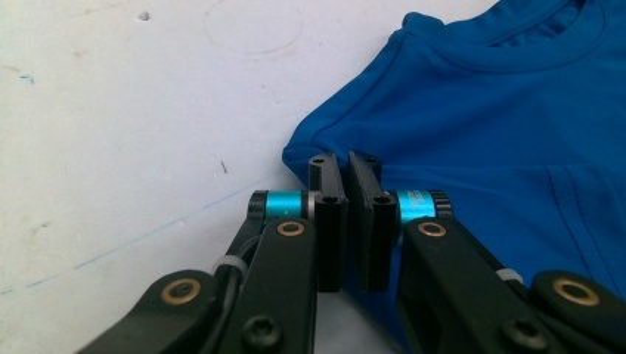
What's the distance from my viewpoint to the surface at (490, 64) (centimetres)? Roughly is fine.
15cm
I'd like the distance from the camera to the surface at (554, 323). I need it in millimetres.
52mm
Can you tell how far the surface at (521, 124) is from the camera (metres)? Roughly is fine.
0.13m
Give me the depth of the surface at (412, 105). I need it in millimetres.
136mm
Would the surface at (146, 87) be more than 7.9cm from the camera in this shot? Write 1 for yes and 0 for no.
1
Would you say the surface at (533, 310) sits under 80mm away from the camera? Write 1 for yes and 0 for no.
1
